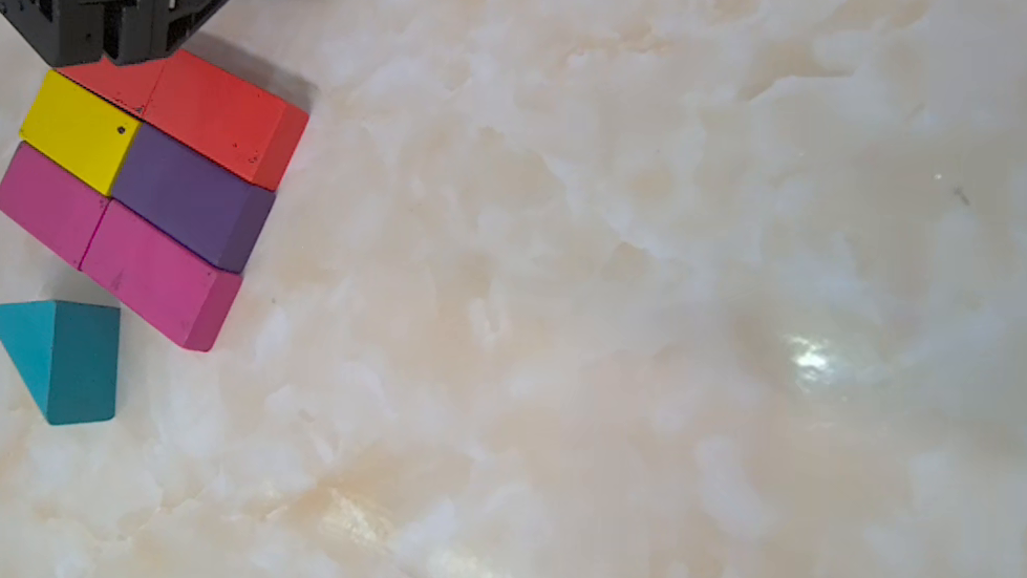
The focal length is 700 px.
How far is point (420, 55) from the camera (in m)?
0.244
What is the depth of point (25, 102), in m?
0.316
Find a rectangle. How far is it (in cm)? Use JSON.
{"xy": [141, 262], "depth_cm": 25.7}
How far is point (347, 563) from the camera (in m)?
0.223
